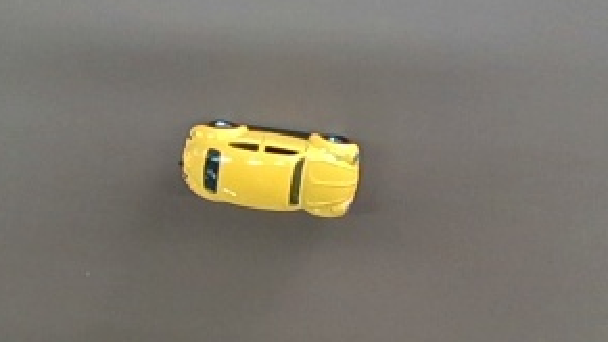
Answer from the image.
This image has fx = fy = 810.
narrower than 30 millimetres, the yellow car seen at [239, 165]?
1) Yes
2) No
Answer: 2)
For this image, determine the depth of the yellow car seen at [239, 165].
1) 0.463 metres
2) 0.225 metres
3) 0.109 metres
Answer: 1)
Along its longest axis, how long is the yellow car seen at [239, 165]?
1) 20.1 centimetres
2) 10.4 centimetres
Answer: 2)
